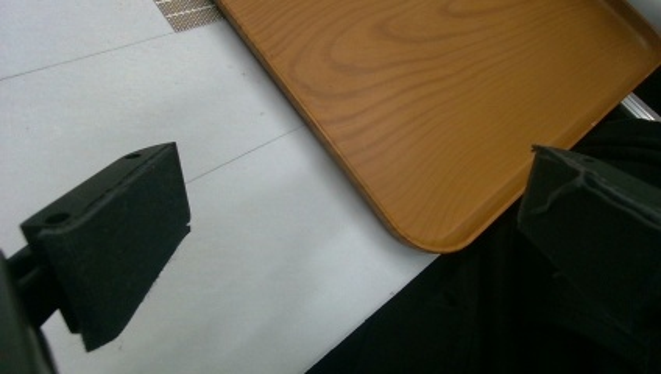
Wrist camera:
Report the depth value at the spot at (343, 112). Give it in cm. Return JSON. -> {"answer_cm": 20.9}
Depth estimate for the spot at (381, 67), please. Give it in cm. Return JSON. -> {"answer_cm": 23.2}
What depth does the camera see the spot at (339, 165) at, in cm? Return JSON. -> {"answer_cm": 19.8}
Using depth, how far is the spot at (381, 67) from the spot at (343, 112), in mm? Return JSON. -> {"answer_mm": 51}
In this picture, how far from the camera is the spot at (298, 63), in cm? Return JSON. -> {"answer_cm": 21.5}
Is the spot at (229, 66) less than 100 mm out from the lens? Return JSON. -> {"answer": false}
